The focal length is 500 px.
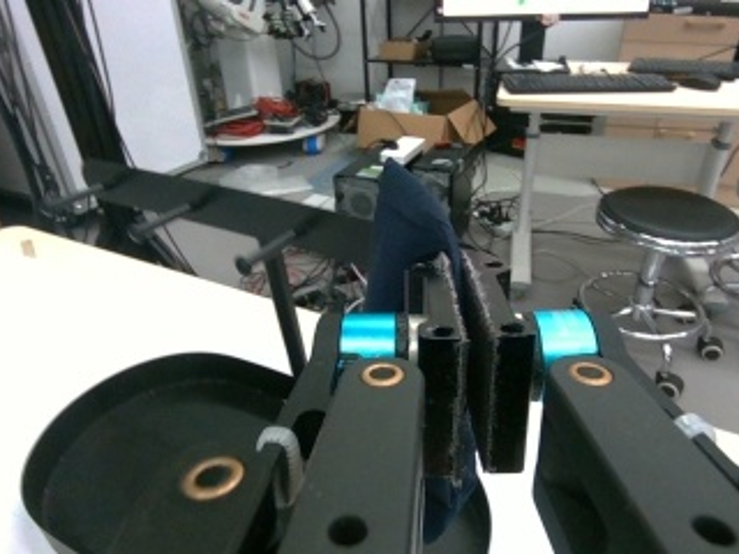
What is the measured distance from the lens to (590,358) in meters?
0.07

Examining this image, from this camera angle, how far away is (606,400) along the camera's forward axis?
6.1 centimetres

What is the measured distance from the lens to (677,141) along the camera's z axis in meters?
1.55

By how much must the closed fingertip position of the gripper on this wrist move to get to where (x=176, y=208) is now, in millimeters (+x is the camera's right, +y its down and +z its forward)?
(-110, -40, 141)

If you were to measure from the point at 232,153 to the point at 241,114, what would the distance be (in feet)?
0.73

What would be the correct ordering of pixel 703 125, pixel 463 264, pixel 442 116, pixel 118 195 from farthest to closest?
1. pixel 442 116
2. pixel 703 125
3. pixel 118 195
4. pixel 463 264

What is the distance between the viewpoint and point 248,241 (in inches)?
81.65

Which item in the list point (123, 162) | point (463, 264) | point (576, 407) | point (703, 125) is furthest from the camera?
point (703, 125)

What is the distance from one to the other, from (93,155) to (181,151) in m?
1.10

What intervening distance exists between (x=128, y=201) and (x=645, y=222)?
3.647 ft

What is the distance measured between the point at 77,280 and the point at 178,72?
200.1cm

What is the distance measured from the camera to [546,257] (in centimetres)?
181.4

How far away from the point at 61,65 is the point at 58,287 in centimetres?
94.2

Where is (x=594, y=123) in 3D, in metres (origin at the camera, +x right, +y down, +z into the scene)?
(0.776, -0.529, 1.676)

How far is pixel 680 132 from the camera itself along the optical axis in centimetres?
155.5

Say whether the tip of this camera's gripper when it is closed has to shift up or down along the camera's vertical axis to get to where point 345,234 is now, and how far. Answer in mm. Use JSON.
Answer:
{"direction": "up", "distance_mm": 25}

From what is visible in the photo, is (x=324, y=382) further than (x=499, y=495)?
No

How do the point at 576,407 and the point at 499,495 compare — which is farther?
the point at 499,495

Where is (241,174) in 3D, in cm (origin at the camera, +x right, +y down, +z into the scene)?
(-65.4, -52.9, 263.3)

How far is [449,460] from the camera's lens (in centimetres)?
8.6

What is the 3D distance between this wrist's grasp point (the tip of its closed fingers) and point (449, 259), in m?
0.01

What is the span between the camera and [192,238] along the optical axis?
2112 mm

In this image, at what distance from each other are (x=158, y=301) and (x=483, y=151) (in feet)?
7.79

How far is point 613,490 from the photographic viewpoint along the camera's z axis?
0.05 metres

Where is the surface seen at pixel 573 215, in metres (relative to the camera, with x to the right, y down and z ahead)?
(0.882, -0.263, 2.108)

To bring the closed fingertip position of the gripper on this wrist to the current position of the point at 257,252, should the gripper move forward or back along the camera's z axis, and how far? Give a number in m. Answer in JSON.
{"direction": "forward", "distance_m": 0.104}

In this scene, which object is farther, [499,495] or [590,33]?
[590,33]
